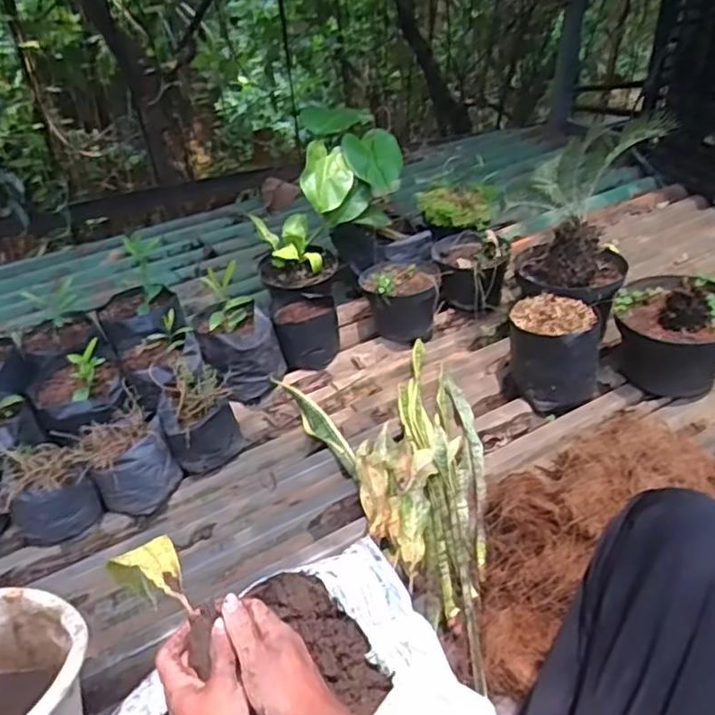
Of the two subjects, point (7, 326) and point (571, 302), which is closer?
point (571, 302)

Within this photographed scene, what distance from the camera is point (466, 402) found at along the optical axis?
1132 millimetres

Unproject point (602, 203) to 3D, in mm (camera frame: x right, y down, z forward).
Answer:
(657, -413, 1713)

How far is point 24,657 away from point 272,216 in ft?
4.453

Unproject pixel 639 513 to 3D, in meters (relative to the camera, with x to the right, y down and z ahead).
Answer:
(0.214, 0.118, 0.486)

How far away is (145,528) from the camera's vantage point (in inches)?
40.85

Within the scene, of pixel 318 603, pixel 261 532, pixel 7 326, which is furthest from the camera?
pixel 7 326

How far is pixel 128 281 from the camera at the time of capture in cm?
163.4

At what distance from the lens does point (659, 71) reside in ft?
5.576

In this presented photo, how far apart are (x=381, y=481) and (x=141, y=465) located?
0.375 meters

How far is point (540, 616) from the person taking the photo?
73.4 cm

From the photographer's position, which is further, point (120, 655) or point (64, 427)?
point (64, 427)

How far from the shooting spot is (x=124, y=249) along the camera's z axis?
1.790 metres

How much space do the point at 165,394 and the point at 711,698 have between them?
2.938 ft

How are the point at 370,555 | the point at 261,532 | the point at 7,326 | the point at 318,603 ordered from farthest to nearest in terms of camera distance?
the point at 7,326 → the point at 261,532 → the point at 370,555 → the point at 318,603

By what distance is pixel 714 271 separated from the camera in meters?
1.470

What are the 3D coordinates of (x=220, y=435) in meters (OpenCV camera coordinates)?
(-0.231, 0.132, 1.094)

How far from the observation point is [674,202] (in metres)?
1.773

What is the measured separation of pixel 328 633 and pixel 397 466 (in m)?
0.303

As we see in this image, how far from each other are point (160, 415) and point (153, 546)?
458mm

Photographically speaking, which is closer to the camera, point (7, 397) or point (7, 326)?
point (7, 397)

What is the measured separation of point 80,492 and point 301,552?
0.349 m

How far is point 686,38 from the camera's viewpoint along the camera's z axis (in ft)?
5.172
